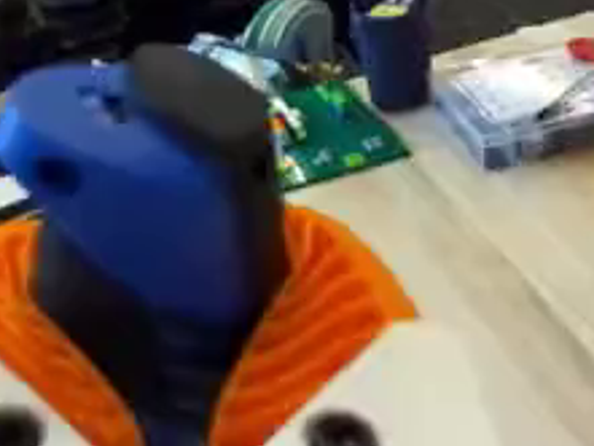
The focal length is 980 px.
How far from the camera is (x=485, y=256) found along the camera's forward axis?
2.653 feet

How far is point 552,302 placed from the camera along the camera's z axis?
75.6 centimetres

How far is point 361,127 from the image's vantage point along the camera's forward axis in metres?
1.01

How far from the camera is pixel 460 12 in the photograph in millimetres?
3079

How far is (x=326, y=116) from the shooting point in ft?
3.39

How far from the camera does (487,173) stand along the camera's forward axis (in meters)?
0.90

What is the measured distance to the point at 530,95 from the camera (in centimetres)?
97.7

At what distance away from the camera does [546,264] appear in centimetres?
79.4
